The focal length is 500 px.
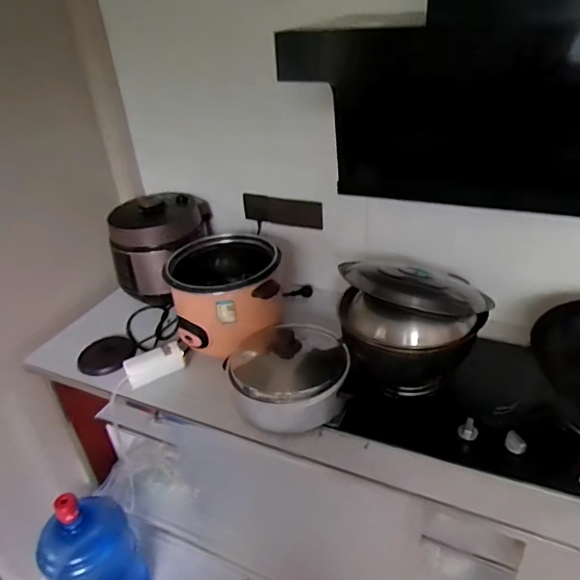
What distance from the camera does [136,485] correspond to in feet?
5.017

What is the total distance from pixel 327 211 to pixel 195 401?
616mm

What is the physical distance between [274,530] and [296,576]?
5.61 inches

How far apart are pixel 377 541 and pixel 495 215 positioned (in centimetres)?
95.5

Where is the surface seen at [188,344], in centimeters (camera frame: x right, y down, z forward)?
(-25.5, 13.7, 124.1)

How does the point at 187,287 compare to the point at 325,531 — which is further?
the point at 325,531

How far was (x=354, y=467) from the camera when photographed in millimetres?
1057

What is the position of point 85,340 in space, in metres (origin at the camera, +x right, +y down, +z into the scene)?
(-0.552, 0.135, 1.337)

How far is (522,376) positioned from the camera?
1.063 m

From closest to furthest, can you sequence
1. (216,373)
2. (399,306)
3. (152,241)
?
(399,306)
(216,373)
(152,241)

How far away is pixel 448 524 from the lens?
110.4cm

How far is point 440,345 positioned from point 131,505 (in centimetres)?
110.8

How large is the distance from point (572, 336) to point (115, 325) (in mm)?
1143

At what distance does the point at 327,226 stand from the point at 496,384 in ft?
1.948

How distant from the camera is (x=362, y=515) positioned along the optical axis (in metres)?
1.360

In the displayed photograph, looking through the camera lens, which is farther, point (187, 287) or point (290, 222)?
point (290, 222)

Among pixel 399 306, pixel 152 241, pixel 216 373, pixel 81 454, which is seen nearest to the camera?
pixel 399 306

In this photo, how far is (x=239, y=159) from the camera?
1375 millimetres

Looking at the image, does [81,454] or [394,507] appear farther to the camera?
[81,454]

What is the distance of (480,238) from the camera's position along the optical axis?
1.370 metres

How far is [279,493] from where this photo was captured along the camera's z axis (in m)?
1.346

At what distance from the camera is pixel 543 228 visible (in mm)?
1299

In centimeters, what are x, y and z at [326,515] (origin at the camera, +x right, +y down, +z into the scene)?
(10.0, 62.6, 137.6)
